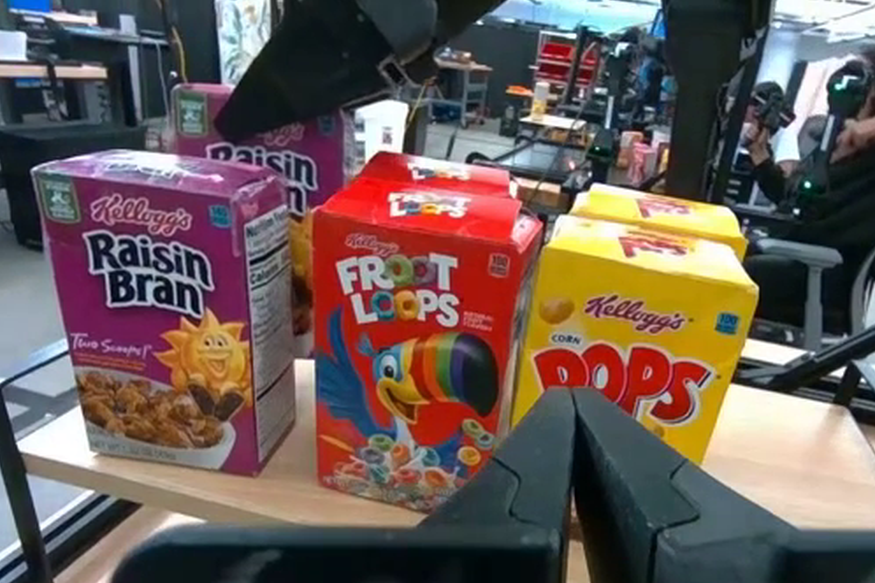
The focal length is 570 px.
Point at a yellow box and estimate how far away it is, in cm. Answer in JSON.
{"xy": [647, 294], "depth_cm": 19.1}
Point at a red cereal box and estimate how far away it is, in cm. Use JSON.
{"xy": [427, 172], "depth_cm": 24.6}
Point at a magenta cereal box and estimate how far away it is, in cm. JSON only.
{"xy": [299, 150], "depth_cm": 25.0}
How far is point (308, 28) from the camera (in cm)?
22.8
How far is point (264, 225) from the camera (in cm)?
21.1
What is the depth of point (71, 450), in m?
0.237
